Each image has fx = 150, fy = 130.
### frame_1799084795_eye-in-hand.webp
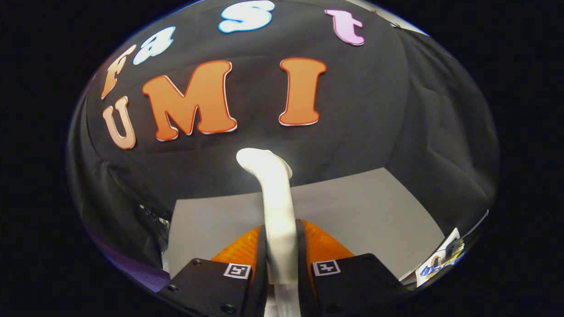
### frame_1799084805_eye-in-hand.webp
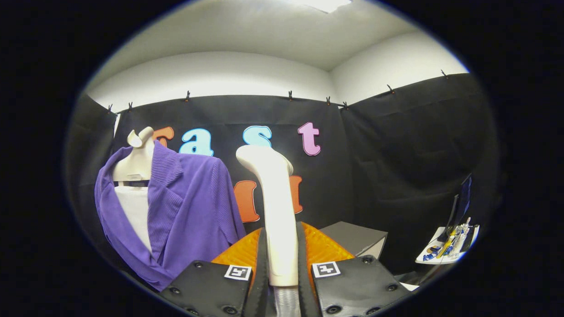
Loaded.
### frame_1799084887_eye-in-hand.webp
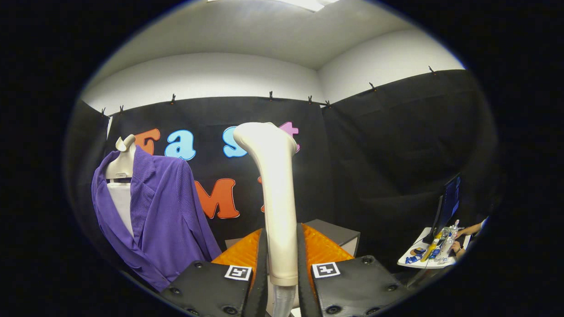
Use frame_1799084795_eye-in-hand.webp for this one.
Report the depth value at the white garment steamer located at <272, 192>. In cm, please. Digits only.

13.5

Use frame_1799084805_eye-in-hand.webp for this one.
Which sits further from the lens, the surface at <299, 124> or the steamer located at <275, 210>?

surface at <299, 124>

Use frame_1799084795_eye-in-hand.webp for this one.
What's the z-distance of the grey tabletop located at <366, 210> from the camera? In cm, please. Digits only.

24.1

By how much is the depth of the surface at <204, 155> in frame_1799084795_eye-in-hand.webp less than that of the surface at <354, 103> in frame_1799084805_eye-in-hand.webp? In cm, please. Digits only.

71.7

